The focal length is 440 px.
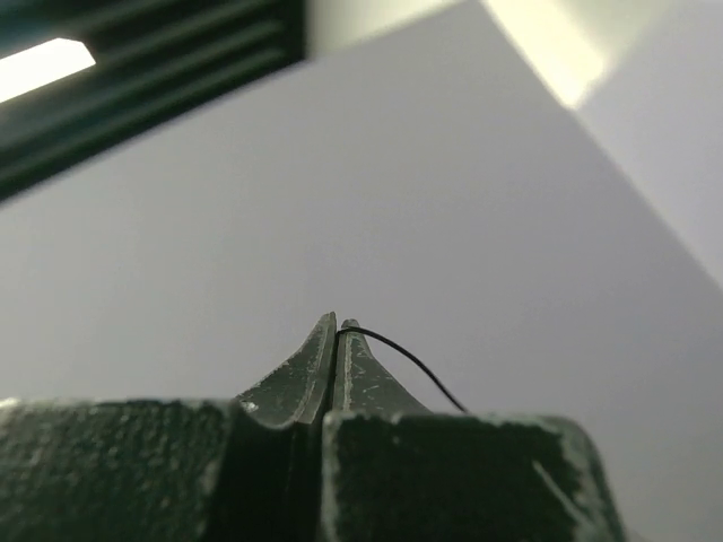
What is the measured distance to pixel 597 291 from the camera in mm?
777

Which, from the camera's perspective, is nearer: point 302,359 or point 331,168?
point 302,359

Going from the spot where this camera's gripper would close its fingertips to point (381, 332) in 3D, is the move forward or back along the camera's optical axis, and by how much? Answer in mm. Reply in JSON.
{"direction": "forward", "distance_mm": 548}

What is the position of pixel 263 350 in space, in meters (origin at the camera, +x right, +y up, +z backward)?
(-0.145, -0.116, -0.667)

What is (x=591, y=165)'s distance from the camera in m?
0.846

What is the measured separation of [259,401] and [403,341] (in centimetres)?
63.6

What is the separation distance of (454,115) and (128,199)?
1.925ft

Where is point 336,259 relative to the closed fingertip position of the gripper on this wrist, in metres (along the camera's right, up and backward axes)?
(-0.033, 0.041, -0.564)

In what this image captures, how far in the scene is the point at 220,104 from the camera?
2.489 ft

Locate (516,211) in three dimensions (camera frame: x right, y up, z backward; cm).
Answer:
(28.2, 11.2, -79.3)

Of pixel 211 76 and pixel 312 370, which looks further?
pixel 211 76

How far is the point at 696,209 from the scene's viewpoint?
779 millimetres

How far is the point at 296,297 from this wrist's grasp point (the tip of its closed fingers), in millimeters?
549

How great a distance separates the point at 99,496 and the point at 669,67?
911 millimetres

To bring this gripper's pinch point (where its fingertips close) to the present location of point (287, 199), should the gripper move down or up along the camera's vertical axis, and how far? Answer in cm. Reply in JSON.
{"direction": "up", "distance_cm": 14.0}

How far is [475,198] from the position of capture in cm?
78.6

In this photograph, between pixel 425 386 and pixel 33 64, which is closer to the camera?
pixel 425 386

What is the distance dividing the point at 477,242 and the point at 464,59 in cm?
38.4

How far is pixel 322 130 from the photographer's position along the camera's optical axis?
0.773 metres

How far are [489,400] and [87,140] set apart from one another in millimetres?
1797

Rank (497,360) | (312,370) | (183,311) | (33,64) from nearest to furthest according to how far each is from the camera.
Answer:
(312,370)
(183,311)
(497,360)
(33,64)

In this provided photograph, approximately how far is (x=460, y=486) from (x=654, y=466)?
87.9 centimetres

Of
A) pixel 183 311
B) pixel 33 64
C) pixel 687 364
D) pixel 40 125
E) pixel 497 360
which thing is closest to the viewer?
pixel 183 311

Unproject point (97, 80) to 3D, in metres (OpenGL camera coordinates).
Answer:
(-0.918, 0.676, -1.530)

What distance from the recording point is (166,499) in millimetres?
30

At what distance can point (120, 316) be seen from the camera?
65.2 centimetres

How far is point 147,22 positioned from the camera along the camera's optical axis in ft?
4.775
